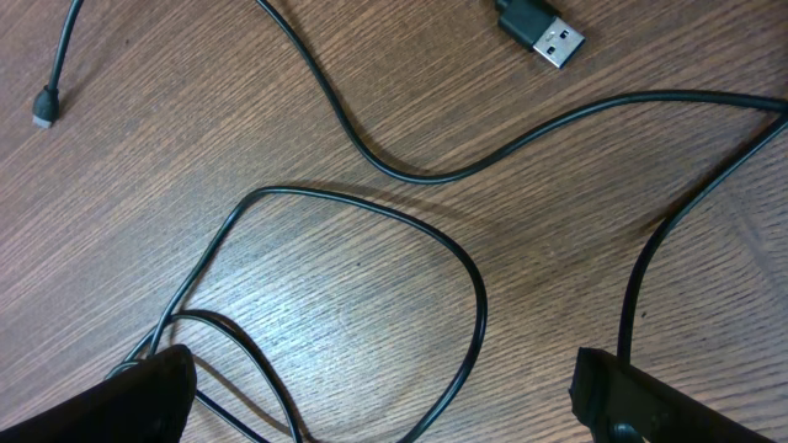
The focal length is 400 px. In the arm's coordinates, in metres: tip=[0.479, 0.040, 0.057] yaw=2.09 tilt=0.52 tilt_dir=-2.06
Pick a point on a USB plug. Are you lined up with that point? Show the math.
USB plug: at (530, 20)
Going straight down, the gripper lands at: (439, 309)
Offset right in the image ≈ 0.033 m
Offset up in the image ≈ 0.107 m
Image right, in the arm's axes = (cos(yaw), sin(yaw)) = (cos(2.09), sin(2.09)) = (-0.496, 0.868)
Image up, in the arm's axes = (-sin(yaw), cos(yaw)) = (-0.868, -0.496)
Move = offset right × image right + offset up × image up = 0.033 × (-0.496, 0.868) + 0.107 × (-0.868, -0.496) = (-0.109, -0.024) m
Goal = tip + move = (0.479, 0.040) + (-0.109, -0.024) = (0.370, 0.016) m
Length of the move = √((-0.109)² + (-0.024)²) = 0.112 m
Lined up (within 0.02 m)? 0.112 ≥ 0.02, so no
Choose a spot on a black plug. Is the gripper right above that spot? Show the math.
Black plug: at (47, 103)
Going straight down, the gripper lands at: (439, 309)
Offset right in the image ≈ -0.218 m
Offset up in the image ≈ 0.099 m
Image right, in the arm's axes = (cos(yaw), sin(yaw)) = (cos(2.09), sin(2.09)) = (-0.496, 0.868)
Image up, in the arm's axes = (-sin(yaw), cos(yaw)) = (-0.868, -0.496)
Move = offset right × image right + offset up × image up = -0.218 × (-0.496, 0.868) + 0.099 × (-0.868, -0.496) = (0.022, -0.238) m
Goal = tip + move = (0.479, 0.040) + (0.022, -0.238) = (0.501, -0.198) m
Length of the move = √(0.022² + (-0.238)²) = 0.239 m
Lined up (within 0.02 m)? 0.239 ≥ 0.02, so no
